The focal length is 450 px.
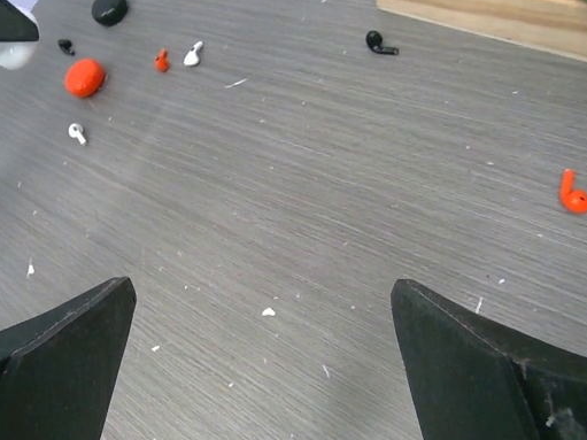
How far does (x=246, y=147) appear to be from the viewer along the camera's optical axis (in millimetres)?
426

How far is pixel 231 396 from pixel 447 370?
26.8 cm

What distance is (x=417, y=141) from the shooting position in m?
0.372

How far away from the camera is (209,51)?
49.3cm

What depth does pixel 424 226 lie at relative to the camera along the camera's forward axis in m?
0.344

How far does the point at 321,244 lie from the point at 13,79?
20.48 inches

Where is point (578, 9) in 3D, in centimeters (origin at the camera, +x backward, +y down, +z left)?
(-31.8, -14.2, -19.2)

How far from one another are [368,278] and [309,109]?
170 millimetres

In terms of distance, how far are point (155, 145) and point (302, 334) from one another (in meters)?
0.256

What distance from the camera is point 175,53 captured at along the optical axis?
1.675 ft

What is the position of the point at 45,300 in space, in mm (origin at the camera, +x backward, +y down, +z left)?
(-436, 81, 250)

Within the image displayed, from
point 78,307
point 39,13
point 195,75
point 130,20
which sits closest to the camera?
point 78,307

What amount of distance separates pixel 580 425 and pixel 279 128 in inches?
14.99

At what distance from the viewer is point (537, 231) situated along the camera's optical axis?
31.7 centimetres

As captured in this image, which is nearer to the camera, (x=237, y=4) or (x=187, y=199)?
(x=187, y=199)

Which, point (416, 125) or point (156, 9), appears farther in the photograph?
point (156, 9)

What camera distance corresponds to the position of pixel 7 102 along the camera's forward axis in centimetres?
58.8

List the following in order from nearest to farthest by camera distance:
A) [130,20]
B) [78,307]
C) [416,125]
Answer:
[78,307] < [416,125] < [130,20]

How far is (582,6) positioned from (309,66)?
0.711ft

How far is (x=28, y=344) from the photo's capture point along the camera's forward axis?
0.282ft

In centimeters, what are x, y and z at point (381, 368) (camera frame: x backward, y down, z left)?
(-31.5, 10.3, -6.1)

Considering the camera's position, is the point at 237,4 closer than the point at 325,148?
No

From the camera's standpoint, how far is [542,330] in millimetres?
293
